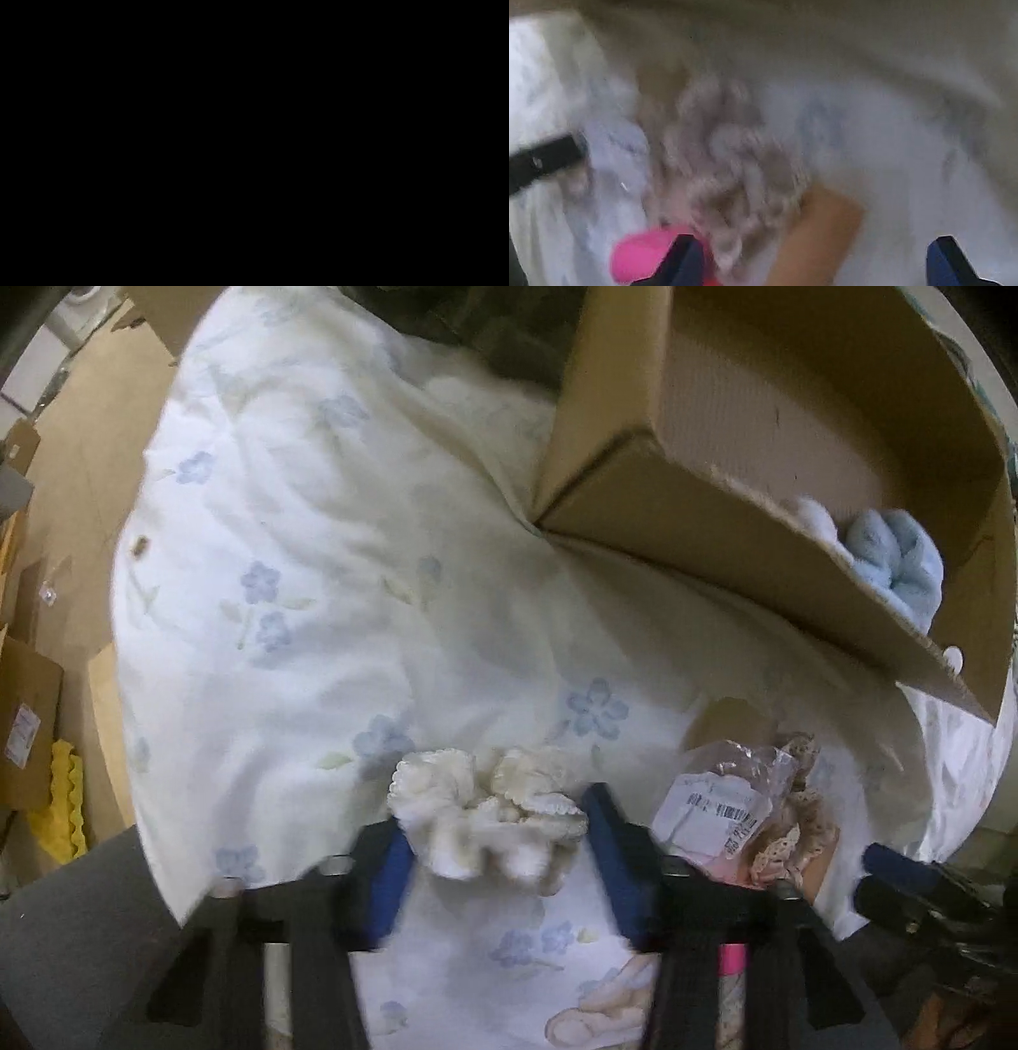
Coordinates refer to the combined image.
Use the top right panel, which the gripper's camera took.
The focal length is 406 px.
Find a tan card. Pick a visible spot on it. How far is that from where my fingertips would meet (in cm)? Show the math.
Where the fingertips would meet: pixel (819, 250), depth ≈ 12.9 cm
Tan card: pixel (817, 253), depth ≈ 15.6 cm
Ahead = object depth - fingertip depth = 15.6 - 12.9 = 2.7 cm
Right of the fingertips ≈ -0.1 cm
Down from the fingertips ≈ 0.9 cm
Straight-line distance = sqrt(ahead^2 + right^2 + down^2) = sqrt(2.7^2 + (-0.1)^2 + 0.9^2) = 2.8 cm
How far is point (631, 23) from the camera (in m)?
0.209
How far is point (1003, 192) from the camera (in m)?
0.129
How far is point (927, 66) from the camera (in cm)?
13.3
